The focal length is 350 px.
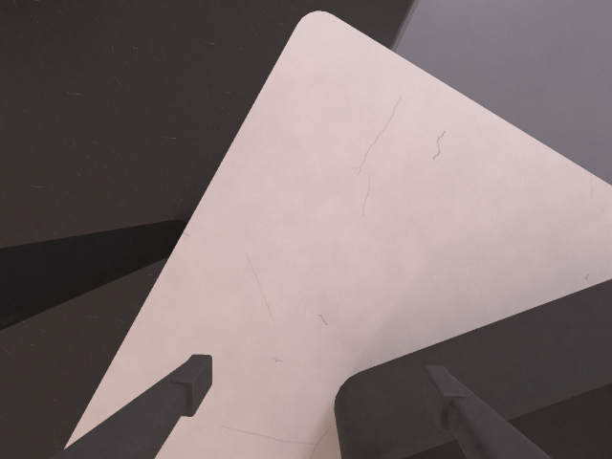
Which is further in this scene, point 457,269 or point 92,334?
point 92,334

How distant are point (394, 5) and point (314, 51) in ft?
3.153

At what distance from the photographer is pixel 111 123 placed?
962 mm

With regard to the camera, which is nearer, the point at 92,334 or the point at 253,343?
the point at 253,343

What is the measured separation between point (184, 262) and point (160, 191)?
2.898ft

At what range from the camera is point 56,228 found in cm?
98.4

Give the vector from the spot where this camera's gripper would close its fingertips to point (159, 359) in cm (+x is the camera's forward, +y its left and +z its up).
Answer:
(6.8, 7.7, -2.0)

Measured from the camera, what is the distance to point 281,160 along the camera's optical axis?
0.559 ft

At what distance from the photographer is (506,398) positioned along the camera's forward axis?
0.416 feet

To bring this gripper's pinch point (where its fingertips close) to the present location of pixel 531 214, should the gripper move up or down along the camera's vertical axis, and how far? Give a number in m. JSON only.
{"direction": "up", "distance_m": 0.053}

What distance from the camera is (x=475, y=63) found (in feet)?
0.554

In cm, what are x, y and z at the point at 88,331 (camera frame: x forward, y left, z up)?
(101.1, 62.1, -29.0)

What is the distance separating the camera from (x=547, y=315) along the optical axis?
0.550 feet

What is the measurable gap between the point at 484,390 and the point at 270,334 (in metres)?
0.096

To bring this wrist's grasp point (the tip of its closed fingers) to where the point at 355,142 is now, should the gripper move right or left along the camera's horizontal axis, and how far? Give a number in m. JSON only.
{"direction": "right", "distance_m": 0.021}

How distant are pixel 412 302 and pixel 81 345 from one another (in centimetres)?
112.8

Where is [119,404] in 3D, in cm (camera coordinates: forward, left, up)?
(18.0, 9.5, -8.9)

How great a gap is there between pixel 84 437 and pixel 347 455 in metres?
0.101

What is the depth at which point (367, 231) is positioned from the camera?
174 mm

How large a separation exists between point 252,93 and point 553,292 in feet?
3.012

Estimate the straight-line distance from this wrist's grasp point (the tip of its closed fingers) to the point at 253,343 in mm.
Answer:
75

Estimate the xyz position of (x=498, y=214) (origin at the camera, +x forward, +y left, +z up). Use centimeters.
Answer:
(17.4, -9.5, 0.7)

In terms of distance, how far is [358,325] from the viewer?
0.178 metres

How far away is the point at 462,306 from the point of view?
0.178m

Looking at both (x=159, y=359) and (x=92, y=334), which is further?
(x=92, y=334)
